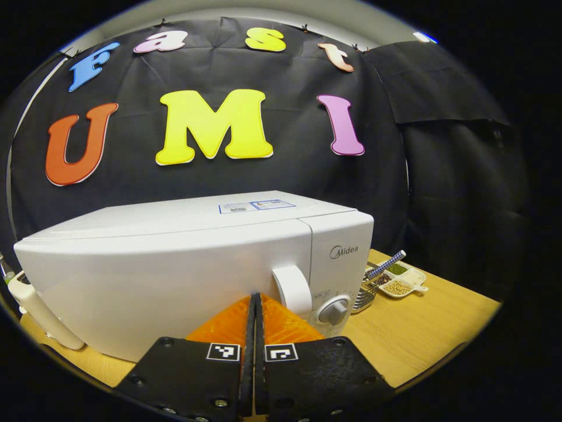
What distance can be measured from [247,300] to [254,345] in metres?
0.055

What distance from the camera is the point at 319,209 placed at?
0.189 m

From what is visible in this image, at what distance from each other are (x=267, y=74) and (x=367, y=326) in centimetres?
88.0

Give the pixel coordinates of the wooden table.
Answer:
(413, 334)

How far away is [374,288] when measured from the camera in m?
0.297

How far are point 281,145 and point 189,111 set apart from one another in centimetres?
31.9

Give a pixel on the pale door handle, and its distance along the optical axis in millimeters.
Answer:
[291, 289], 121 millimeters

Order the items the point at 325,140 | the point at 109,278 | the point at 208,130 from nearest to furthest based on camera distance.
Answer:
the point at 109,278 → the point at 208,130 → the point at 325,140

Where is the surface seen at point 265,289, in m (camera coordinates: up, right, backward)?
(-0.069, -0.011, -0.133)

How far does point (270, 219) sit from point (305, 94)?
2.227ft

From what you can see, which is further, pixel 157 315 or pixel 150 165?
pixel 150 165

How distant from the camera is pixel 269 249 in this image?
128mm

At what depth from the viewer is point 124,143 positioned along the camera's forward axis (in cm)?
36.4

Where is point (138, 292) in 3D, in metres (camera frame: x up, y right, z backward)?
(-0.069, -0.103, -0.096)

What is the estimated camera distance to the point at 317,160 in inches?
24.23

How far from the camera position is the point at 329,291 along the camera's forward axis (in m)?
0.158

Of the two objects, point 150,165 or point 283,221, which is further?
point 150,165

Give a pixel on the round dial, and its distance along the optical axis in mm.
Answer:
(333, 310), 156 mm

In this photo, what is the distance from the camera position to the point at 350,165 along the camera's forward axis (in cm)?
66.3

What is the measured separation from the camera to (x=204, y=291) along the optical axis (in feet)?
0.379
